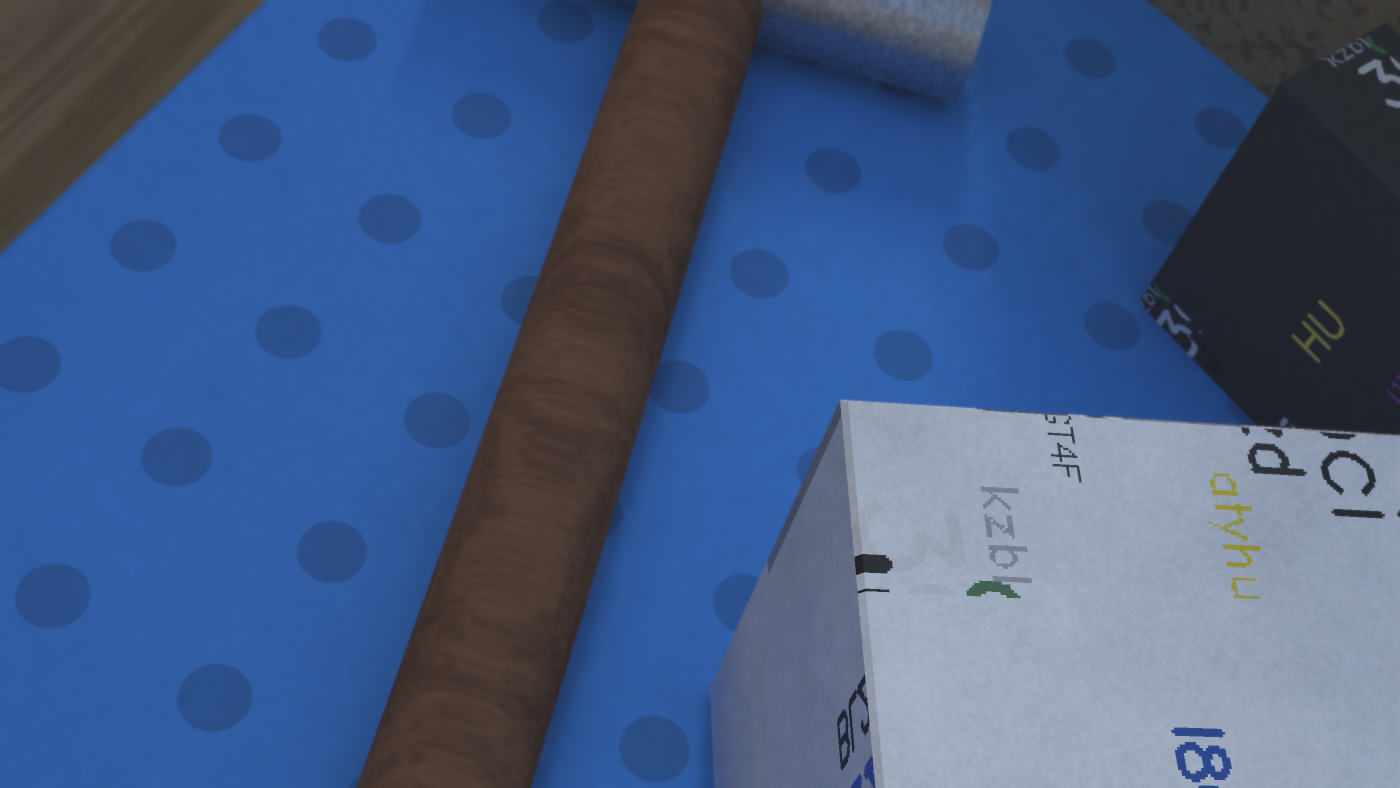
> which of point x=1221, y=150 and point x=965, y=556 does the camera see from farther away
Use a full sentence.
Of the pair point x=1221, y=150 and point x=965, y=556, the one farther out is point x=1221, y=150.
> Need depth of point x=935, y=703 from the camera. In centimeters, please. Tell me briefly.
The camera is separated from point x=935, y=703 by 22.6 cm.
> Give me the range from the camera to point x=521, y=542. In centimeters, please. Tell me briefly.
The scene depth at point x=521, y=542 is 30.3 cm.
